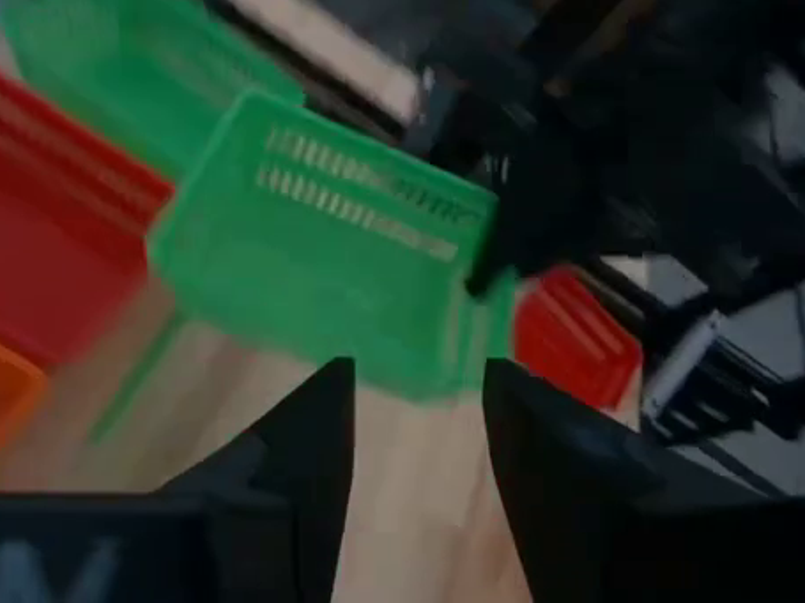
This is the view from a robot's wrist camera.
### If the green basket at pixel (122, 48) were pushed sideways toward the image's nearest edge, would it go right or left?
left

### If a pan meant to centre the green basket at pixel (122, 48) went the wrong way, which edge of the view would the green basket at pixel (122, 48) drift toward, right or left?
left

